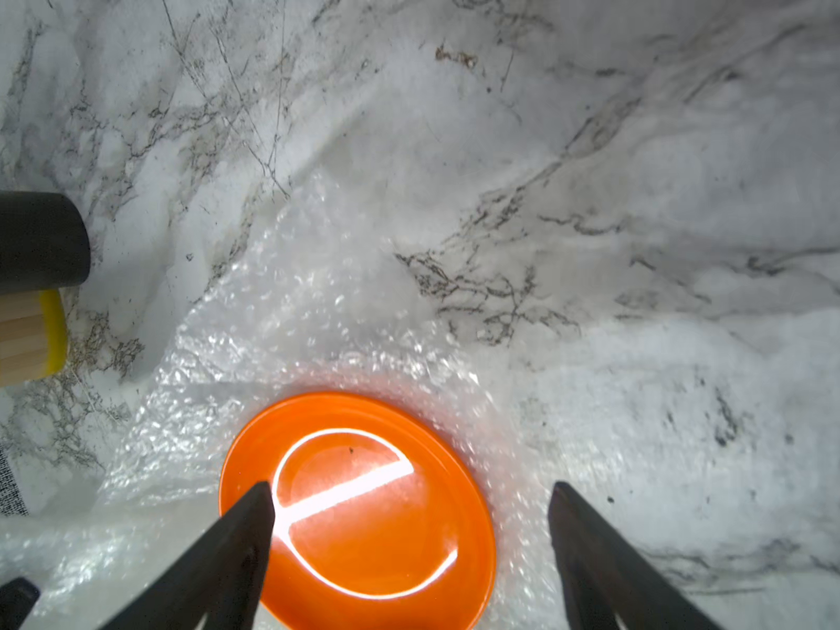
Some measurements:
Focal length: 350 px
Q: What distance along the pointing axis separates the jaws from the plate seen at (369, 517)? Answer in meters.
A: around 0.066 m
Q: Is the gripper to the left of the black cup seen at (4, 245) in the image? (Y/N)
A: N
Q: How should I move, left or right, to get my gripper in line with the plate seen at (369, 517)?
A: left
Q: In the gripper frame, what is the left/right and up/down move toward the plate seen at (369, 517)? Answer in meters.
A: left 0.026 m / down 0.102 m
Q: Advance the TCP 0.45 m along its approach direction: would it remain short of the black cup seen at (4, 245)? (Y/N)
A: N
